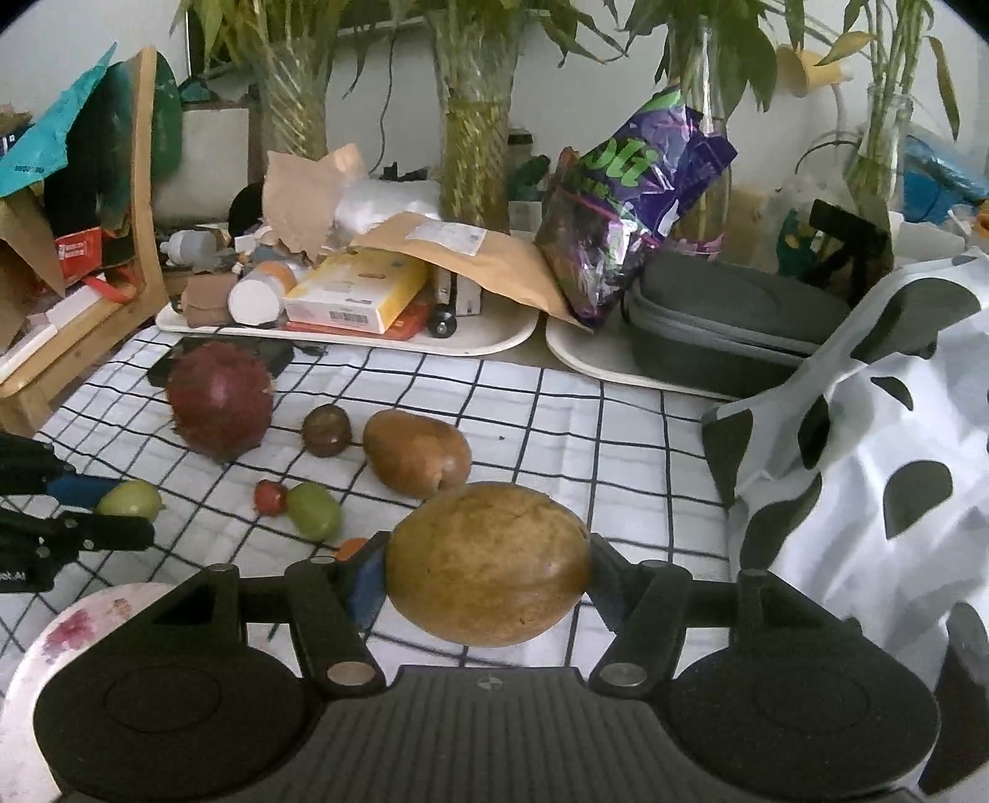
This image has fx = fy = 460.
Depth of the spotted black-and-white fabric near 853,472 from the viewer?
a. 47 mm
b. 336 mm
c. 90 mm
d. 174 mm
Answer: d
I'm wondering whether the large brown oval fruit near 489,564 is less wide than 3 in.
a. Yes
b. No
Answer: a
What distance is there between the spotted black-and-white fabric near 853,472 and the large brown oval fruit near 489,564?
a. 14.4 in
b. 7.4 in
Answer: b
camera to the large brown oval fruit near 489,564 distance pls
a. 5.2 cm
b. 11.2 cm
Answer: b
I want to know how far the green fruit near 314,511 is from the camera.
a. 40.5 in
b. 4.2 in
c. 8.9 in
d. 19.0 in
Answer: c
